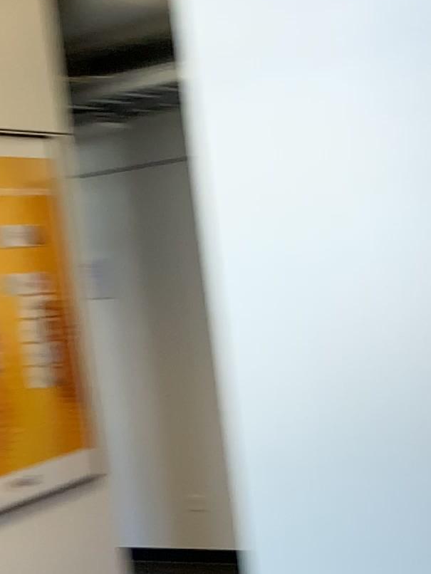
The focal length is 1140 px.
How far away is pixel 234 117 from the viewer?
120cm

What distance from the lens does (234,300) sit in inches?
49.5

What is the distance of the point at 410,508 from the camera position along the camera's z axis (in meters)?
1.15

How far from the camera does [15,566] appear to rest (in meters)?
3.85

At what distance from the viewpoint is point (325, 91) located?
1169 mm

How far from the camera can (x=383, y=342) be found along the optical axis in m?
1.15

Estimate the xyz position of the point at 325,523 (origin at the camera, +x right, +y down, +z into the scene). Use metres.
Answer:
(0.12, 0.25, 1.20)

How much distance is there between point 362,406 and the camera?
1.17 m

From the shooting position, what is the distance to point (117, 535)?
4.33 metres

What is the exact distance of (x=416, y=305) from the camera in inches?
44.5
